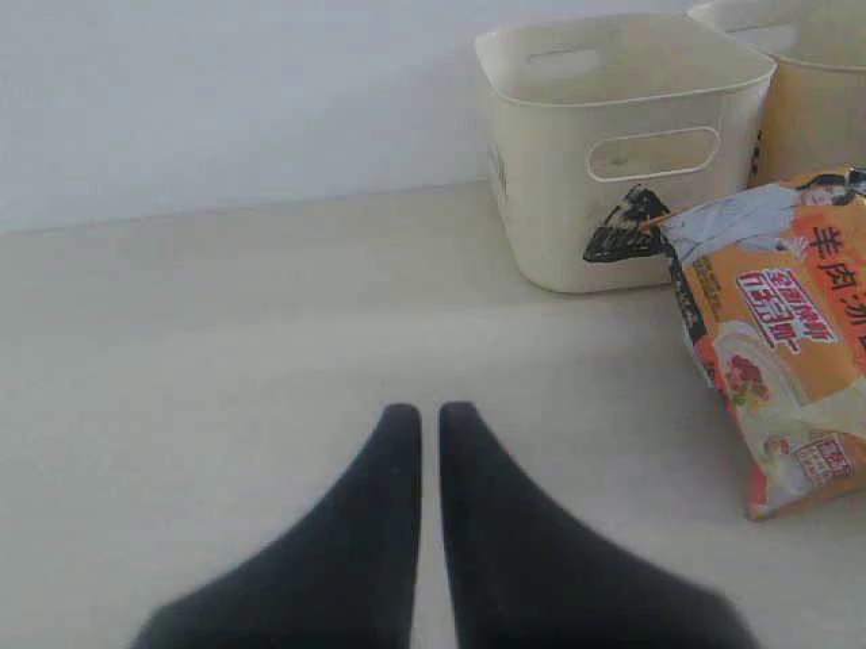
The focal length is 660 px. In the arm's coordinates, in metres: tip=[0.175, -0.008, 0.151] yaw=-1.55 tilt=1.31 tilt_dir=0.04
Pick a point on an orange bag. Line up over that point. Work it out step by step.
Orange bag: at (785, 352)
Spot straight below the gripper: below the picture
Error right in the picture ≈ 0.142 m
Error up in the picture ≈ 0.140 m
Picture right, in the arm's axes = (cos(yaw), sin(yaw)) = (cos(-1.55), sin(-1.55)) = (0.021, -1.000)
Picture up, in the arm's axes = (-sin(yaw), cos(yaw)) = (1.000, 0.021)
Move = error right × picture right + error up × picture up = 0.142 × (0.021, -1.000) + 0.140 × (1.000, 0.021) = (0.143, -0.139) m
Goal = tip + move = (0.175, -0.008) + (0.143, -0.139) = (0.318, -0.147) m
Length of the move = √(0.143² + (-0.139)²) = 0.199 m
Lined up before the move (within 0.02 m)? 0.199 ≥ 0.02, so no
